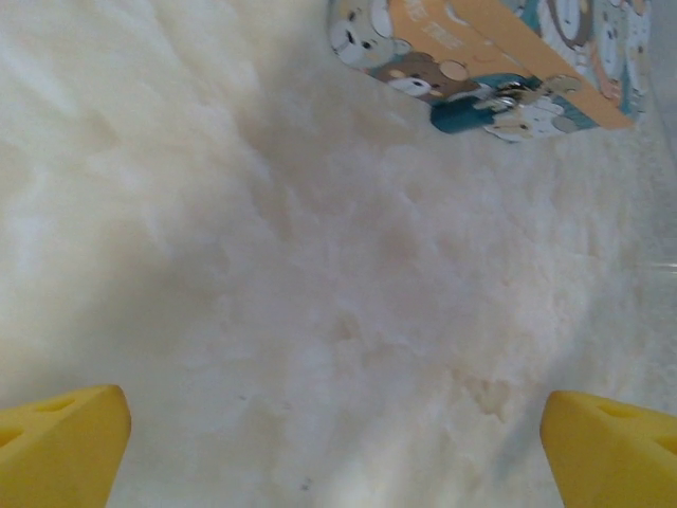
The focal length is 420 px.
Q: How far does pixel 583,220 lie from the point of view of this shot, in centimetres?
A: It's about 36.5 cm away.
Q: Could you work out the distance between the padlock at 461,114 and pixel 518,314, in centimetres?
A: ~15.4 cm
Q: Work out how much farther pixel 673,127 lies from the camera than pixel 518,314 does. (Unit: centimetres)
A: About 26.6 cm.
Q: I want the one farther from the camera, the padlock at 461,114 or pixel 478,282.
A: Pixel 478,282 is farther.
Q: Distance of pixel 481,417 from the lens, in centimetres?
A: Looks like 26.7 cm.
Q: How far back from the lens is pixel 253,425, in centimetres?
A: Pixel 253,425 sits about 16.1 cm away.
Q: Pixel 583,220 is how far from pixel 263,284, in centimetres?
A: I'd say 32.4 cm.
